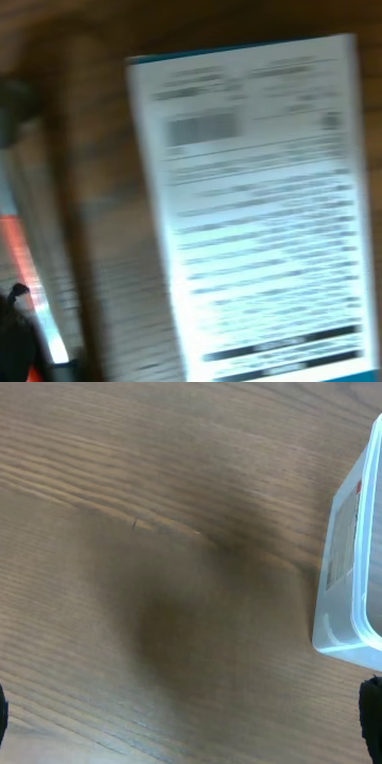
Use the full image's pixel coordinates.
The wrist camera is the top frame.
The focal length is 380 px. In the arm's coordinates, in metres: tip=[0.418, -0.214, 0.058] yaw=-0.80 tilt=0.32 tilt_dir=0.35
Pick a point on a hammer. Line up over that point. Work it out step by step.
Hammer: at (4, 205)
Going straight down, the gripper lands at: (190, 265)
Gap right in the picture ≈ -0.063 m
Gap up in the picture ≈ 0.030 m
Picture right, in the arm's axes = (cos(yaw), sin(yaw)) = (cos(-0.80), sin(-0.80)) = (0.697, -0.717)
Picture up, in the arm's axes = (-sin(yaw), cos(yaw)) = (0.717, 0.697)
Move = gap right × picture right + gap up × picture up = -0.063 × (0.697, -0.717) + 0.030 × (0.717, 0.697) = (-0.022, 0.066) m
Goal = tip + move = (0.418, -0.214) + (-0.022, 0.066) = (0.396, -0.148) m
Length of the move = √((-0.022)² + 0.066²) = 0.070 m
Lined up before moving (within 0.02 m)? 0.070 ≥ 0.02, so no
